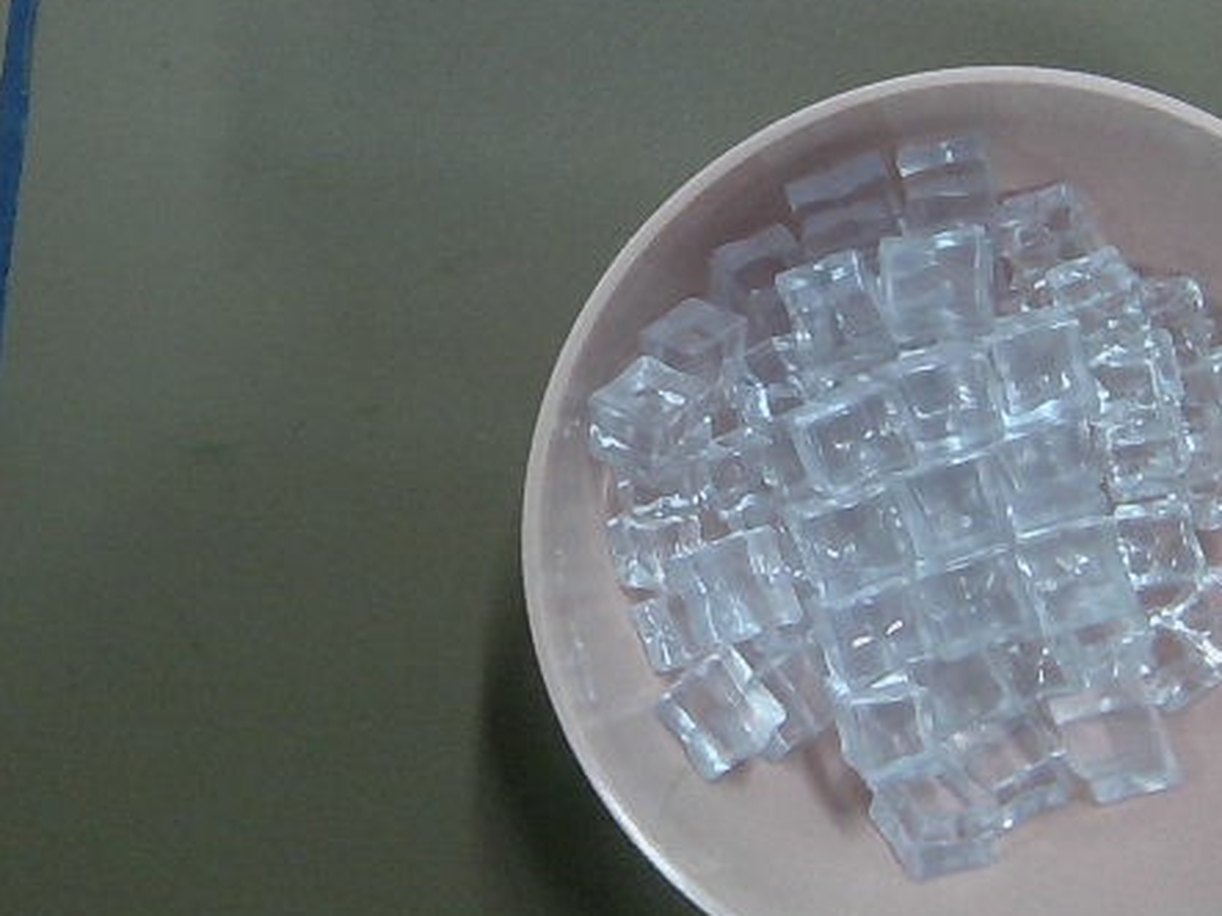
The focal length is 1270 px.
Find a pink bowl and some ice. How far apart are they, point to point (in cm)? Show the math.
Pink bowl: pixel (1173, 878), depth ≈ 29.3 cm
Ice: pixel (721, 710), depth ≈ 32.3 cm
Offset in the image plane ≈ 10.4 cm
Depth offset = 32.3 − 29.3 = 3.0 cm
Straight-line distance = √(offset in the image plane² + depth offset²) = √(10.4² + 3.0²) = 10.8 cm
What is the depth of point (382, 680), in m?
0.370
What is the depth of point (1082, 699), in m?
0.316
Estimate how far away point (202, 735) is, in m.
0.372
